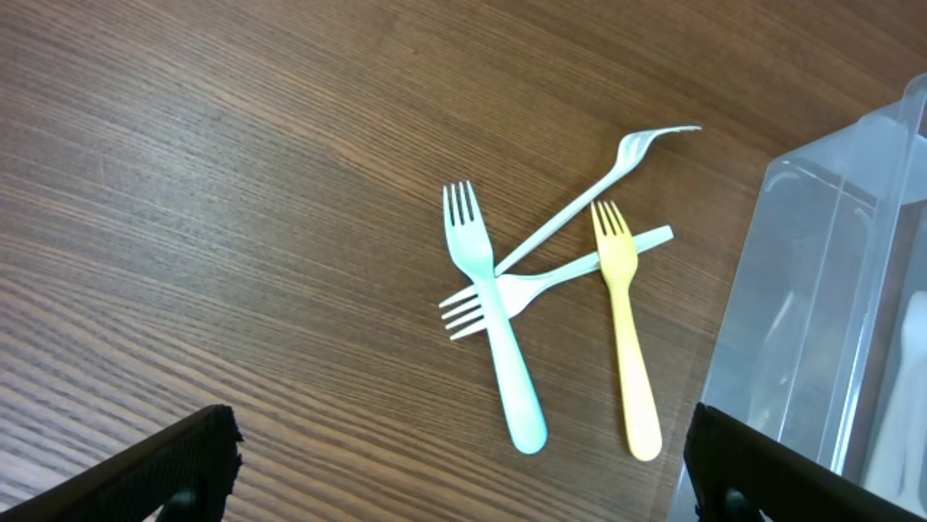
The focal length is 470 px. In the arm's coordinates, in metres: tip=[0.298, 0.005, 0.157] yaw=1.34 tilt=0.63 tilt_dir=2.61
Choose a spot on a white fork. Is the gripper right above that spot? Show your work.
White fork: pixel (465, 229)
Where the gripper would land: (397, 364)
Gap right in the image ≈ 0.036 m
Gap up in the image ≈ 0.076 m
Image right, in the arm's axes = (cos(yaw), sin(yaw)) = (cos(1.34), sin(1.34)) = (0.229, 0.973)
Image up, in the arm's axes = (-sin(yaw), cos(yaw)) = (-0.973, 0.229)
Move = gap right × image right + gap up × image up = 0.036 × (0.229, 0.973) + 0.076 × (-0.973, 0.229) = (-0.066, 0.052) m
Goal = tip + move = (0.298, 0.005) + (-0.066, 0.052) = (0.232, 0.057) m
Length of the move = √((-0.066)² + 0.052²) = 0.084 m
Lined up (within 0.02 m)? 0.084 ≥ 0.02, so no
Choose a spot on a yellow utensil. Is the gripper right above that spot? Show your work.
Yellow utensil: pixel (613, 234)
Where the gripper would land: (397, 364)
Gap right in the image ≈ 0.130 m
Gap up in the image ≈ 0.079 m
Image right, in the arm's axes = (cos(yaw), sin(yaw)) = (cos(1.34), sin(1.34)) = (0.229, 0.973)
Image up, in the arm's axes = (-sin(yaw), cos(yaw)) = (-0.973, 0.229)
Move = gap right × image right + gap up × image up = 0.130 × (0.229, 0.973) + 0.079 × (-0.973, 0.229) = (-0.047, 0.145) m
Goal = tip + move = (0.298, 0.005) + (-0.047, 0.145) = (0.251, 0.150) m
Length of the move = √((-0.047)² + 0.145²) = 0.152 m
Lined up (within 0.02 m)? 0.152 ≥ 0.02, so no
